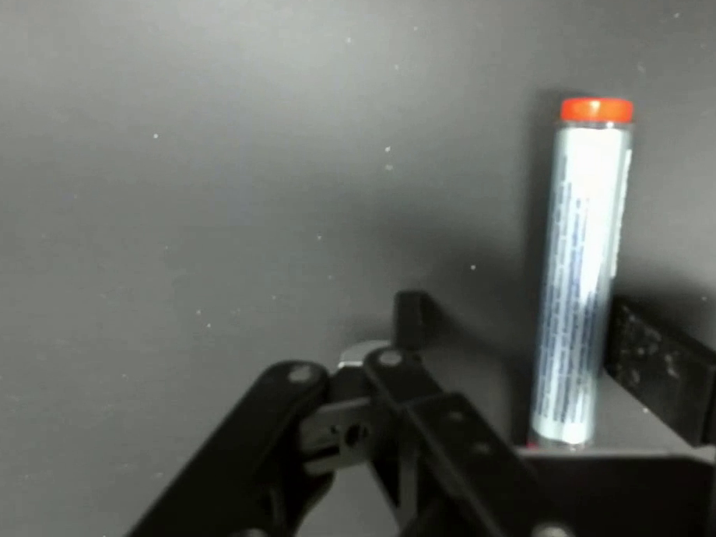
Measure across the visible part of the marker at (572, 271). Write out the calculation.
Real size ~ 1.8 cm
Edges: (544, 269), (615, 275)
Size in pixels = sqrt((615 - 544)**2 + (275 - 269)**2) = 71 px
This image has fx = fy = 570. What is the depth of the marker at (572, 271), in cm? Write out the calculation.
Depth = focal length * real size / size in pixels = 570 * 1.8 / 71 = 14.5 cm
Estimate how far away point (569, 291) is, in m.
0.148
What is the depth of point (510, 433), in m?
0.173
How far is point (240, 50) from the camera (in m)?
0.159
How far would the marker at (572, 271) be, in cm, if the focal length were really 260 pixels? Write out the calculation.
Depth = focal length * real size / size in pixels = 260 * 1.8 / 71 = 6.6 cm
